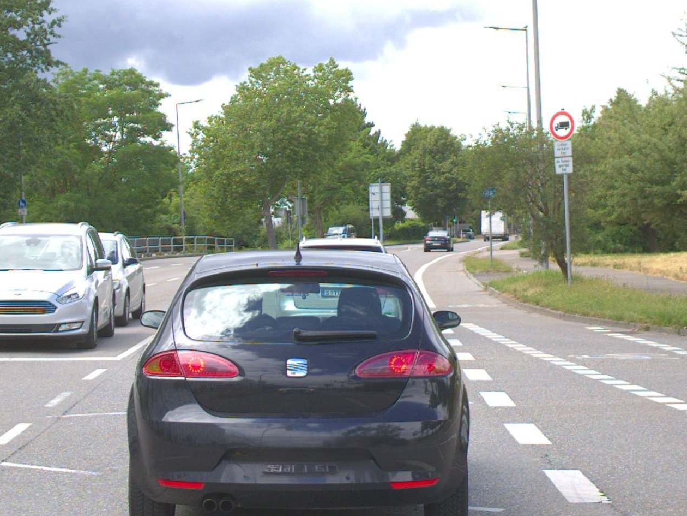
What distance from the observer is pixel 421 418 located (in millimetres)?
8631

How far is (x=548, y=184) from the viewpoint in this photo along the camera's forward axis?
1545 inches

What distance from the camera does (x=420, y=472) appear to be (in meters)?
8.54

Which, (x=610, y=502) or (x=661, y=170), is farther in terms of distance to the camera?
(x=661, y=170)

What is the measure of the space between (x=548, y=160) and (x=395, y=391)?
31.0 meters

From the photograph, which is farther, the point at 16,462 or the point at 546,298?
the point at 546,298

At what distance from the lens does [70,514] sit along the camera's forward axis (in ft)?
34.3

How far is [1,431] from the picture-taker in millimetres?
14931

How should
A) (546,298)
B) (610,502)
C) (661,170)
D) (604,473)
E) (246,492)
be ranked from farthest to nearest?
(661,170)
(546,298)
(604,473)
(610,502)
(246,492)

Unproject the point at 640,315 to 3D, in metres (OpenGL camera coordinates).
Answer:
(4.76, -0.93, -30.20)

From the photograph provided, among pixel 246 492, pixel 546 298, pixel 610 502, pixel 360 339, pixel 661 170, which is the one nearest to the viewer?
pixel 246 492

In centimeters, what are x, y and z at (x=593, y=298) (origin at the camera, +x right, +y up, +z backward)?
(460, -74, -3456)

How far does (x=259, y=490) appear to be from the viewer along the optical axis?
8546 millimetres

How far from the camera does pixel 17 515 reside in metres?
10.4

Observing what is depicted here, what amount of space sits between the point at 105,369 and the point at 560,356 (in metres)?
6.01

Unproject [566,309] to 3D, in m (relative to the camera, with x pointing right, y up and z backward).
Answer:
(4.02, -0.93, -33.81)

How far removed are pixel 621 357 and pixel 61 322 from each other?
720 cm

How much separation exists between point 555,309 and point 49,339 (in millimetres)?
13107

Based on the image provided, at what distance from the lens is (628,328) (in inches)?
1182

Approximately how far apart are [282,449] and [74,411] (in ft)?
27.5

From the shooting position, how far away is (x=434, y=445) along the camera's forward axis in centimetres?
867

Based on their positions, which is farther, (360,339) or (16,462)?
(16,462)

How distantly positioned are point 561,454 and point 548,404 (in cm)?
388
